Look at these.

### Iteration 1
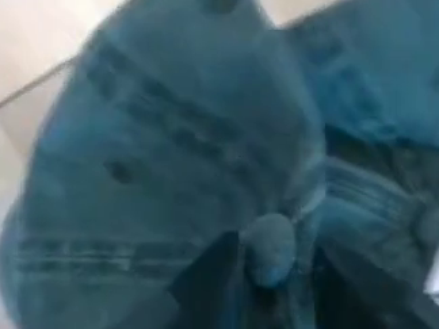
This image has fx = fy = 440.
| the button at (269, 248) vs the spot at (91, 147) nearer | button at (269, 248) |
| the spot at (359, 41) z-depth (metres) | 0.161 |

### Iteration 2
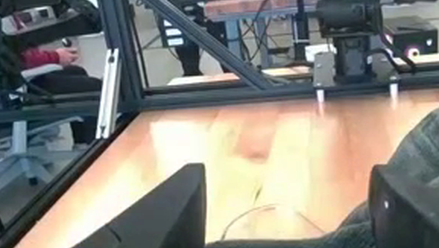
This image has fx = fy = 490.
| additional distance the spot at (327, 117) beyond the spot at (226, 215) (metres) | 0.184 |
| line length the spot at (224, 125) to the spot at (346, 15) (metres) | 0.237 |
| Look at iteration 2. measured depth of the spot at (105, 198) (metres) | 0.554 |
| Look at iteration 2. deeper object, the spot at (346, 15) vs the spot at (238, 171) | spot at (346, 15) |
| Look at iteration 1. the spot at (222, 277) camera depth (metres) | 0.077 |
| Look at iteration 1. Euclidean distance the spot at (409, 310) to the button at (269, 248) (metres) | 0.038 |
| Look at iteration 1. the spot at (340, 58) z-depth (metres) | 0.163 |
